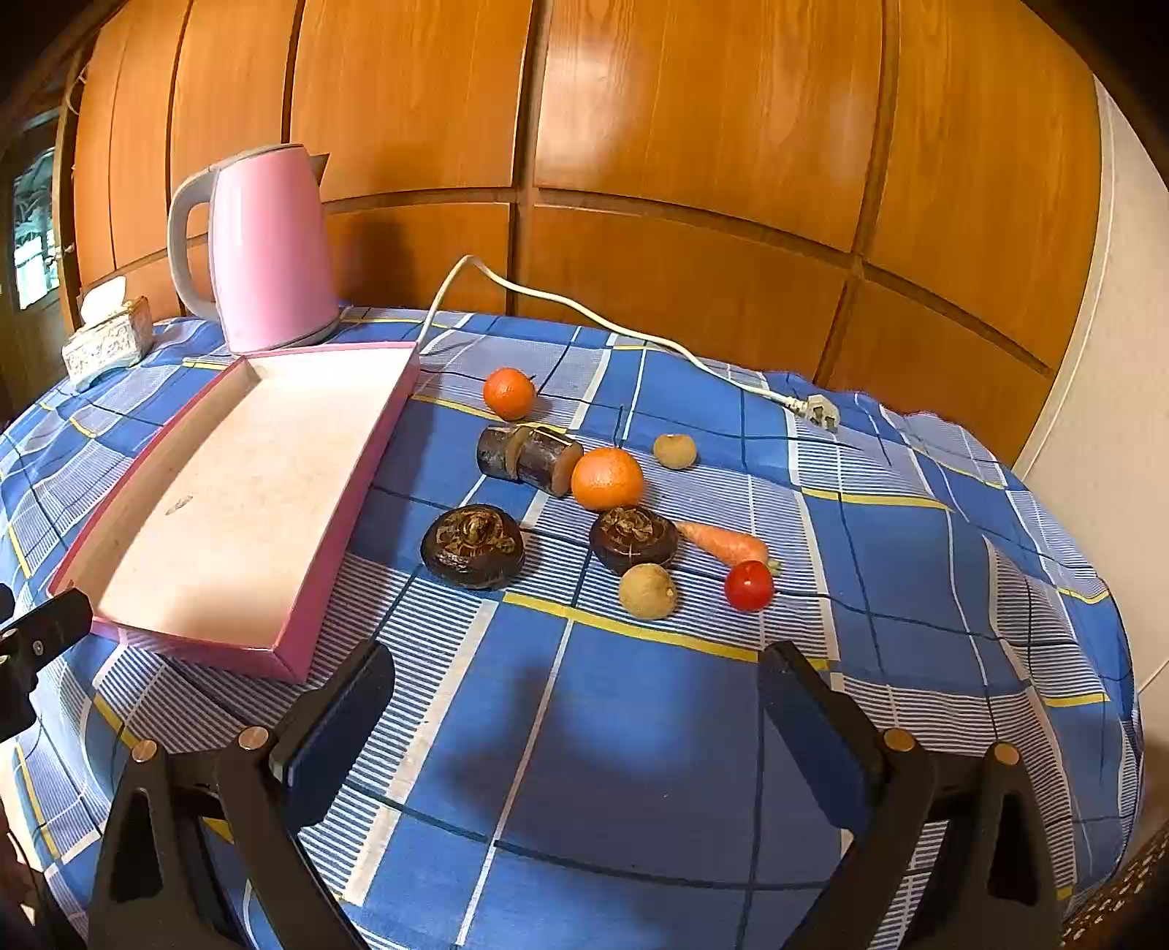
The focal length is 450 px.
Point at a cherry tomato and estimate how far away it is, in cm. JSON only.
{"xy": [749, 585], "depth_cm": 20.6}
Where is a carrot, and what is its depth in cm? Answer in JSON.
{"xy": [728, 546], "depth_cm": 23.1}
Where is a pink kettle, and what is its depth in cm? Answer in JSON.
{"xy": [265, 222], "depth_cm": 29.9}
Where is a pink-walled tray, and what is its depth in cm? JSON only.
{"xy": [212, 549], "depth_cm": 19.1}
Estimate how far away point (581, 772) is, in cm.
14.5
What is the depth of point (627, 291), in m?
0.47
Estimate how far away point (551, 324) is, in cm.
46.9
